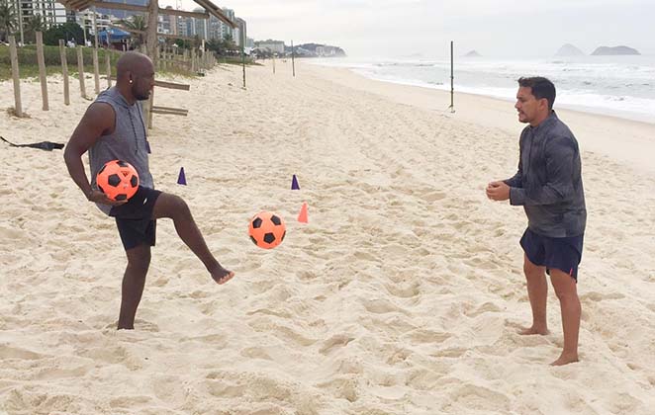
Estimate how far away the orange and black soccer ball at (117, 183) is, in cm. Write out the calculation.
Opposite edges: (95, 181), (139, 181)
Real size ≈ 24.8 cm
Size in pixels = 139 - 95 = 44 px
Focal length ≈ 580 px
Depth = focal length × real size / size in pixels = 580 × 24.8 / 44 = 326.9 cm
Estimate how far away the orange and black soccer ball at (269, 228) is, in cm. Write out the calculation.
Opposite edges: (248, 230), (286, 230)
Real size ≈ 27.4 cm
Size in pixels = 286 - 248 = 38 px
Depth = focal length × real size / size in pixels = 580 × 27.4 / 38 = 418.2 cm
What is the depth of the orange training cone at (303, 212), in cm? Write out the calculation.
Opposite edges: (303, 202), (303, 223)
Real size ≈ 23.5 cm
Size in pixels = 223 - 202 = 21 px
Depth = focal length × real size / size in pixels = 580 × 23.5 / 21 = 649.0 cm
